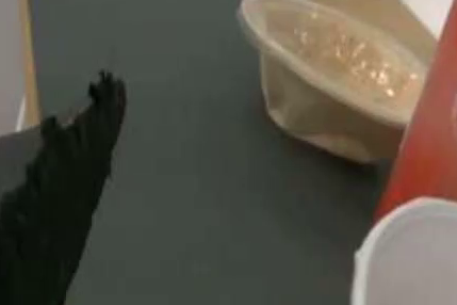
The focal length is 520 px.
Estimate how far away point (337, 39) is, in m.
0.527
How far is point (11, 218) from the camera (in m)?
0.080
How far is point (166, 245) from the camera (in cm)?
33.4
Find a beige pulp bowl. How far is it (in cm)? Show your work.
Location: (355, 69)
Opposite edges: (294, 136), (345, 13)
Apparent size = √((345 − 294)² + (136 − 13)²) = 133 px
True size ≈ 13.0 cm
Distance from the camera = focal length × true size / apparent size = 520 × 13.0 / 133 = 50.8 cm
